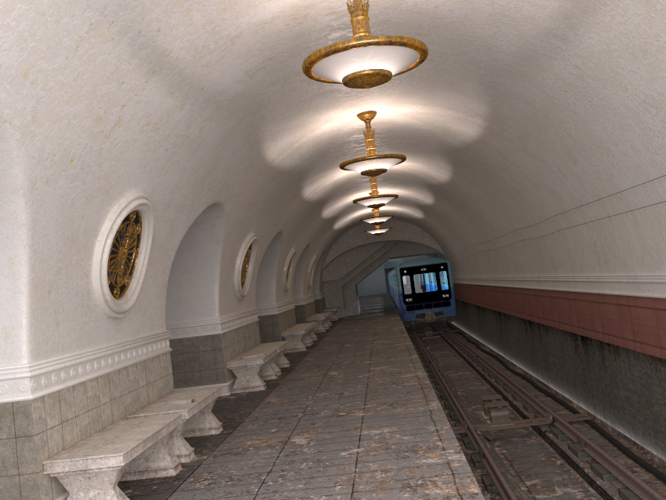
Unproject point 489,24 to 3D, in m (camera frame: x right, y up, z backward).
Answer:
(1.47, 2.10, -6.46)

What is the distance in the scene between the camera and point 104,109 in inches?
208

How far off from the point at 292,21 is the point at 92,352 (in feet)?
11.3

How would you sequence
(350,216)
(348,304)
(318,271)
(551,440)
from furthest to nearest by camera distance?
(348,304)
(318,271)
(350,216)
(551,440)

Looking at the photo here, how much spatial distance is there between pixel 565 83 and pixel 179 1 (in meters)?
3.96

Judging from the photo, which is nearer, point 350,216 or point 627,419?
point 627,419

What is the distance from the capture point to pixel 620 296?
873 cm

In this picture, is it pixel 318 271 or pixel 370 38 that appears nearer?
pixel 370 38

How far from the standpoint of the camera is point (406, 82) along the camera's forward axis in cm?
880

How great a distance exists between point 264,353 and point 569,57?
7.08m

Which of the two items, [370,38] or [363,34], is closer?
[370,38]

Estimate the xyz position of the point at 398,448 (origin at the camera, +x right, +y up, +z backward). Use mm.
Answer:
(588, -1790, -6302)

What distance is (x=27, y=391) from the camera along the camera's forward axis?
5.09m

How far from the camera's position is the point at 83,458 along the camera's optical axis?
5.10 m

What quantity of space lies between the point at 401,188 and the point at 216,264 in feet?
30.4

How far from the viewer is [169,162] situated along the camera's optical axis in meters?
7.14

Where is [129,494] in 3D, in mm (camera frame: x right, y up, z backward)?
(-1710, -2046, -5876)

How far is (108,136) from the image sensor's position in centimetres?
561

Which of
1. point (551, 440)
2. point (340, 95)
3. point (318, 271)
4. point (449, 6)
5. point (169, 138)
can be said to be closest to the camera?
point (449, 6)

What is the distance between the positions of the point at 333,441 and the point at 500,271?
11128 millimetres

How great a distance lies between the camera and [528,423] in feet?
35.0

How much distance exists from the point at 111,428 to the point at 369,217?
13.9 m

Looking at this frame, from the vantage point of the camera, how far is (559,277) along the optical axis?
11.5 meters
